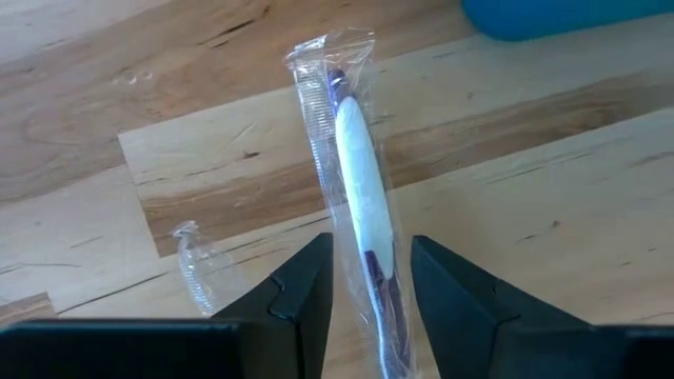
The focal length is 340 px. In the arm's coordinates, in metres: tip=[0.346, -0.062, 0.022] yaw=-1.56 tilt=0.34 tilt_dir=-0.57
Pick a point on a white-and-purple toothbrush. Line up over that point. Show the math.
White-and-purple toothbrush: at (361, 200)
Going straight down, the gripper lands at: (370, 251)
Error right in the image ≈ -0.004 m
Error up in the image ≈ 0.017 m
Image right, in the arm's axes = (cos(yaw), sin(yaw)) = (cos(-1.56), sin(-1.56)) = (0.011, -1.000)
Image up, in the arm's axes = (-sin(yaw), cos(yaw)) = (1.000, 0.011)
Move = error right × image right + error up × image up = -0.004 × (0.011, -1.000) + 0.017 × (1.000, 0.011) = (0.017, 0.004) m
Target = tip + move = (0.346, -0.062) + (0.017, 0.004) = (0.363, -0.058) m
Distance to move = √(0.017² + 0.004²) = 0.017 m
Lined up to begin with (within 0.02 m)? 0.017 < 0.02, so yes
